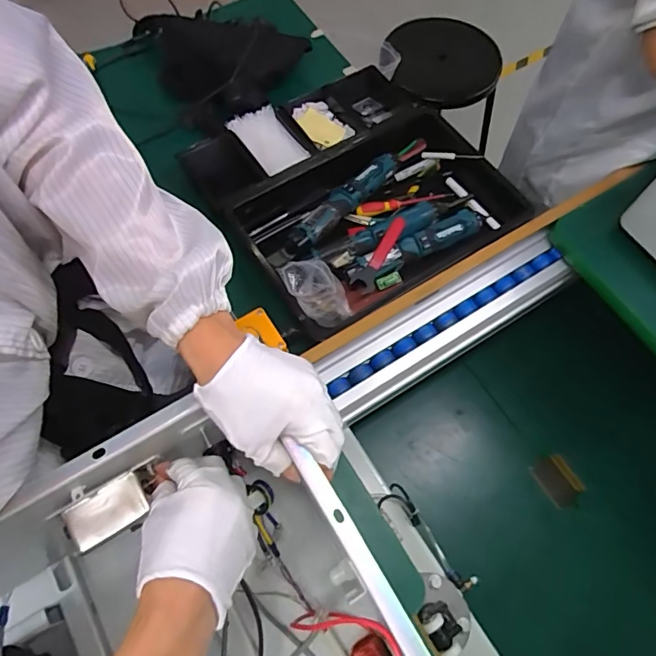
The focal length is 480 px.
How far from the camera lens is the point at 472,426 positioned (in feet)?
3.25

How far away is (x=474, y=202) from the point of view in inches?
33.74

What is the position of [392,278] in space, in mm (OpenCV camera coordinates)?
(106, -81, 795)

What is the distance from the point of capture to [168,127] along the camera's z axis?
945mm

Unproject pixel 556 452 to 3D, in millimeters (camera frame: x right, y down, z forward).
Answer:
(458, 250, 972)

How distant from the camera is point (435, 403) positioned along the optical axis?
991mm

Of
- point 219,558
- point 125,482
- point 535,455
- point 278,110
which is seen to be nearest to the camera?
point 219,558

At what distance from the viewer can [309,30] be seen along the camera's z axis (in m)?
1.07

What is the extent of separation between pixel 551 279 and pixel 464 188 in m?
0.23

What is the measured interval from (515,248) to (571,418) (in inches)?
17.01

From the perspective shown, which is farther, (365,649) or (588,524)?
(588,524)

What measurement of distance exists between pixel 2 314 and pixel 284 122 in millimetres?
663

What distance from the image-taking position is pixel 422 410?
978 mm

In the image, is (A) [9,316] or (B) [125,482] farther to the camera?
(B) [125,482]

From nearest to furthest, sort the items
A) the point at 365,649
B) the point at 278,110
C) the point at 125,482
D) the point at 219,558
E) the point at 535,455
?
the point at 219,558, the point at 125,482, the point at 365,649, the point at 278,110, the point at 535,455

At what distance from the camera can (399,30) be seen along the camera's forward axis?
1277mm

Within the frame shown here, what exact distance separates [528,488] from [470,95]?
0.91 metres

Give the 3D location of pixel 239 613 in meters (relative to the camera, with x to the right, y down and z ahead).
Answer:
(-0.092, 0.297, 0.503)

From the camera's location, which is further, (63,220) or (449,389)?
(449,389)

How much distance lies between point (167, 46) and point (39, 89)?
776mm

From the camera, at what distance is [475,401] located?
1.01 meters

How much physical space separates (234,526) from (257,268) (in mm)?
473

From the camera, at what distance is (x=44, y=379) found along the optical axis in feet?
1.26
